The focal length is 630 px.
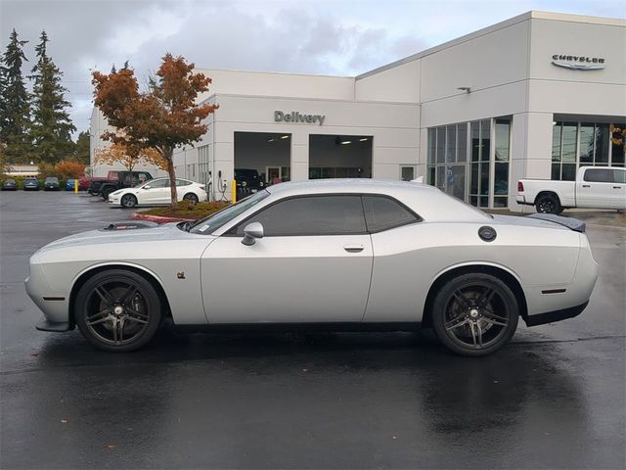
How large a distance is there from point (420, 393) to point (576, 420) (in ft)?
3.57

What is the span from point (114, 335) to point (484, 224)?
3.39 m

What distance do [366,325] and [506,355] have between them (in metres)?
1.34

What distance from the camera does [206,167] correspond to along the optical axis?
3516 cm

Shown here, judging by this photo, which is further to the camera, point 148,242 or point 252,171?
point 252,171

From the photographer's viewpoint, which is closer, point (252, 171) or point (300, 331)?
point (300, 331)

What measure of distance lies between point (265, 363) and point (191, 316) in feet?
2.47

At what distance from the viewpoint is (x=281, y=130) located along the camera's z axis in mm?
32938

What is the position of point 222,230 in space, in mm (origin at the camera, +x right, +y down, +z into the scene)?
(-789, -38, 5496)

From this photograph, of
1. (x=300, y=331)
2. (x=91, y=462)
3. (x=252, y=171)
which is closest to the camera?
(x=91, y=462)

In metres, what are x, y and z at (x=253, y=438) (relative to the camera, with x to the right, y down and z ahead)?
(-0.37, 1.26, 3.91)

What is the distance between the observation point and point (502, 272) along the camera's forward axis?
554 cm

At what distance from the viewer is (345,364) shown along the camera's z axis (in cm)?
539

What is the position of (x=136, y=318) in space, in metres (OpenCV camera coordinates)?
(-1.54, 0.73, 5.50)

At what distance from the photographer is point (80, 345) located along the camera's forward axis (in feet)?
19.3

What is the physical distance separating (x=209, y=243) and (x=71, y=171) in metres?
74.9

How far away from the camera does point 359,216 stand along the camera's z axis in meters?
5.57

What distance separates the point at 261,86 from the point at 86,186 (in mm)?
24448

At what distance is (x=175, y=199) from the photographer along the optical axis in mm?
24141

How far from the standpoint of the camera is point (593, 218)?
23.0 metres

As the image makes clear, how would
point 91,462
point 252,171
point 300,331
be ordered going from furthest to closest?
1. point 252,171
2. point 300,331
3. point 91,462

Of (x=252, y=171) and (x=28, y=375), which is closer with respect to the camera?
(x=28, y=375)

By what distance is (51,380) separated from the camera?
16.2ft
